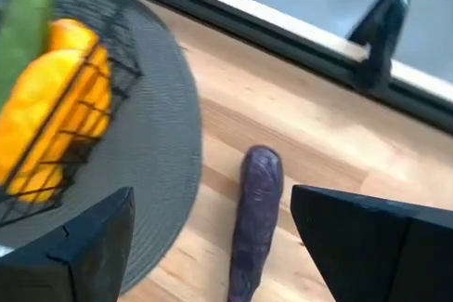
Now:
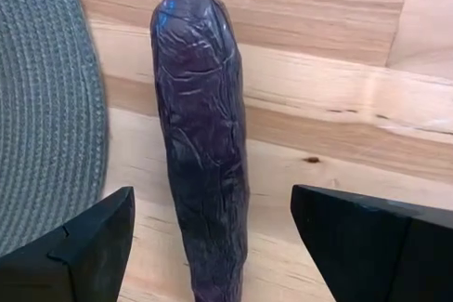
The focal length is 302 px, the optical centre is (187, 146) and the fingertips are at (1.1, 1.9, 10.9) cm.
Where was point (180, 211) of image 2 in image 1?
[234, 251]
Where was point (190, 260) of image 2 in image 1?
[231, 280]
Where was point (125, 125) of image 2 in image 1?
[208, 196]
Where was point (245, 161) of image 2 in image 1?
[275, 238]
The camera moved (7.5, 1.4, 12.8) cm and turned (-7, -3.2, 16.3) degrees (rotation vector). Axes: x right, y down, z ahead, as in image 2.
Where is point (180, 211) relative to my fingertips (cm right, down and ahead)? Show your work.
Same point in image 1: (234, 251)
Lens distortion: small
Without the rotation = (234, 251) rotated by (7, 3.2, -16.3) degrees = (272, 193)
Disparity in x = 272 - 180 = 92 px
Pixels from centre = 272 - 187 = 85 px
Depth = (focal length * move right - pixels from centre * move ahead) / disparity = (302 * 7.5 - 85 * 12.8) / 92 = (2265 - 1088) / 92 = 1177 / 92 = 12.8 cm
Right of the camera = (x - centre x) * depth / focal length = (180 - 187) * 12.8 / 302 = -0.3 cm
Down from the camera = (y - centre y) * depth / focal length = (211 - 146) * 12.8 / 302 = 2.8 cm
From the fingertips = (right, down, depth) - fingertips = (-0.3, 2.8, 12.8) - (1.1, 1.9, 10.9) = (-1.4, 0.9, 1.9) cm
Is that point where the fingertips would close? maybe
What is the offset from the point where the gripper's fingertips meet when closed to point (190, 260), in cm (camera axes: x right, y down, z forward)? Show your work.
Same point in image 1: (231, 280)
Lens distortion: small
Without the rotation = (231, 280) rotated by (7, 3.2, -16.3) degrees = (276, 221)
Disparity in x = 276 - 190 = 86 px
Pixels from centre = 276 - 187 = 89 px
Depth = (focal length * move right - pixels from centre * move ahead) / disparity = (302 * 7.5 - 89 * 12.8) / 86 = (2265 - 1139.2) / 86 = 1125.8 / 86 = 13.1 cm
Right of the camera = (x - centre x) * depth / focal length = (190 - 187) * 13.1 / 302 = 0.1 cm
Down from the camera = (y - centre y) * depth / focal length = (260 - 146) * 13.1 / 302 = 4.9 cm
From the fingertips = (right, down, depth) - fingertips = (0.1, 4.9, 13.1) - (1.1, 1.9, 10.9) = (-1.0, 3.0, 2.2) cm
Is that point where the fingertips would close? no
